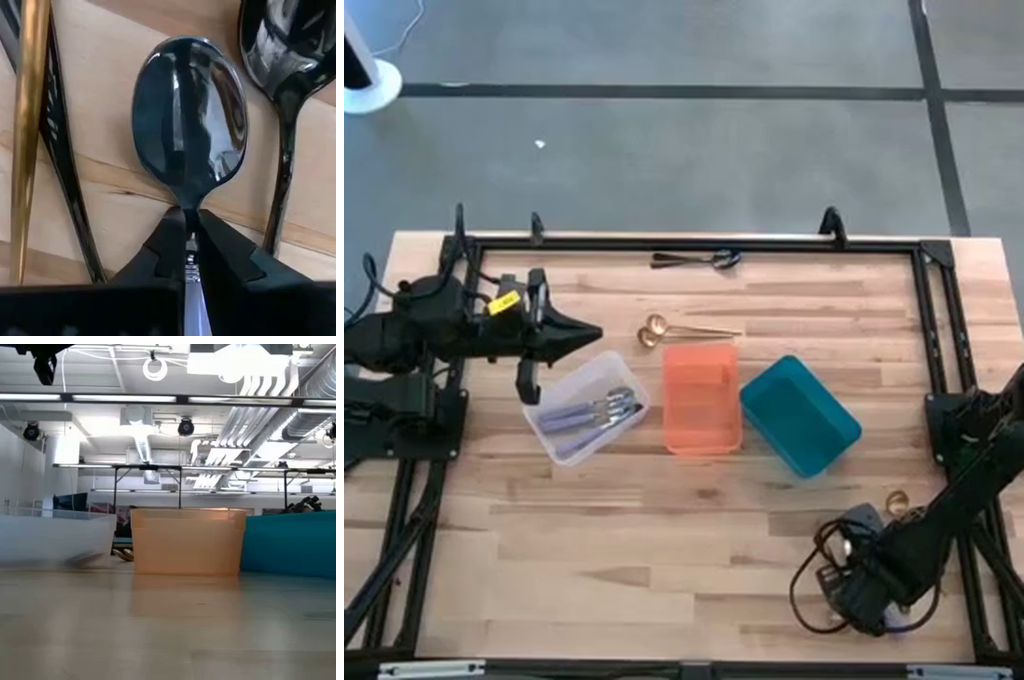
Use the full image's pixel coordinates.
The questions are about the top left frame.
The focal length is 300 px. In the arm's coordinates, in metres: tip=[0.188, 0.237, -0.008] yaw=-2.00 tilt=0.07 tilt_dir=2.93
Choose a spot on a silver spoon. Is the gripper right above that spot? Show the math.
Silver spoon: pixel (189, 119)
Going straight down, the gripper lands at: (196, 211)
Error right in the picture ≈ -0.004 m
Error up in the picture ≈ 0.038 m
Picture right, in the arm's axes = (cos(yaw), sin(yaw)) = (cos(-2.00), sin(-2.00)) = (-0.416, -0.909)
Picture up, in the arm's axes = (-sin(yaw), cos(yaw)) = (0.909, -0.416)
Move = error right * picture right + error up * picture up = -0.004 * (-0.416, -0.909) + 0.038 * (0.909, -0.416) = (0.036, -0.012) m
New position = tip + move = (0.188, 0.237) + (0.036, -0.012) = (0.224, 0.225) m
Length of the move = sqrt(0.036^2 + (-0.012)^2) = 0.038 m
Lined up (within 0.02 m)? 0.038 >= 0.02, so no
